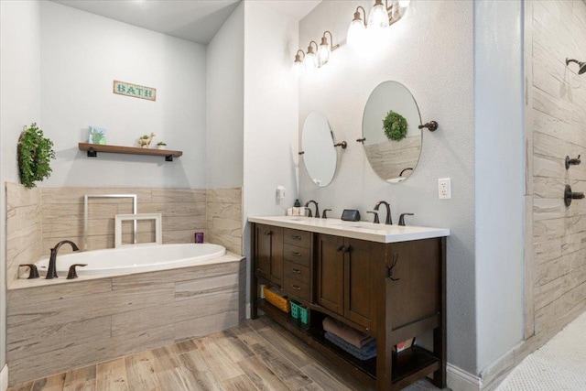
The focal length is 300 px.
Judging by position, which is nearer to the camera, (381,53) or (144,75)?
(381,53)

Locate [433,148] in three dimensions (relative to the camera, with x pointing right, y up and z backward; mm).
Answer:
(837, 278, -1805)

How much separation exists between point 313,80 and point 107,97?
81.0 inches

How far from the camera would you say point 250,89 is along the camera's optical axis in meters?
2.75

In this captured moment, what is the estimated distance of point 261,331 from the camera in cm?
239

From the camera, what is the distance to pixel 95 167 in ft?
9.76

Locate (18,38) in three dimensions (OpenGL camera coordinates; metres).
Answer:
(-1.86, 1.07, -2.05)

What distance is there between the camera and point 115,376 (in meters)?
1.81

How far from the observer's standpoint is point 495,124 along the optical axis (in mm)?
1729

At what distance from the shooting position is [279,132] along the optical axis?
9.61 ft

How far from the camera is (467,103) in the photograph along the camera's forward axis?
162 cm

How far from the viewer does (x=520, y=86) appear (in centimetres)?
193

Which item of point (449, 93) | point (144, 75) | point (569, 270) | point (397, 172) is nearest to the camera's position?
point (449, 93)

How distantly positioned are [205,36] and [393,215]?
284cm

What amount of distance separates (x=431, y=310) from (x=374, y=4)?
1982 mm

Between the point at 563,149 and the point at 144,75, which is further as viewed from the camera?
the point at 144,75

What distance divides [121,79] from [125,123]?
449 millimetres

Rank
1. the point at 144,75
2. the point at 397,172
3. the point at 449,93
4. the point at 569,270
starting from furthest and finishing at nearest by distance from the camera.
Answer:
the point at 144,75
the point at 569,270
the point at 397,172
the point at 449,93

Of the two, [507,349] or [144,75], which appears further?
[144,75]

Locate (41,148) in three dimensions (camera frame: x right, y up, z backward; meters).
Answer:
(-1.78, 0.33, -2.14)

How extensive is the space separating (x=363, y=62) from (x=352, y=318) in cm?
182

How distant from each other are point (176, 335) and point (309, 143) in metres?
1.94

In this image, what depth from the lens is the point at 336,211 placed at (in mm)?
2564
